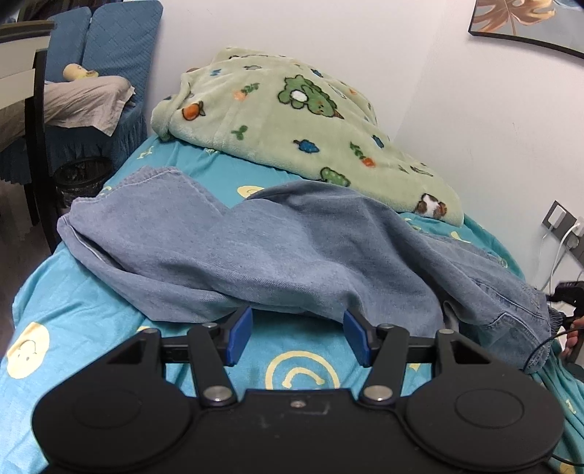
Does pixel (280, 302) or pixel (150, 95) sit farther from the camera?
Answer:
pixel (150, 95)
Does pixel (156, 302) or pixel (517, 184) sit farther from the camera?
Answer:
pixel (517, 184)
Does pixel (458, 155) or pixel (193, 113) sit farther from the camera?
Answer:
pixel (458, 155)
What's the z-distance of pixel (119, 251) from the camera?
Answer:
24.0 cm
In three-dimensional space, how far apart are pixel (119, 251) and pixel (280, 302)?
Answer:
17.9 cm
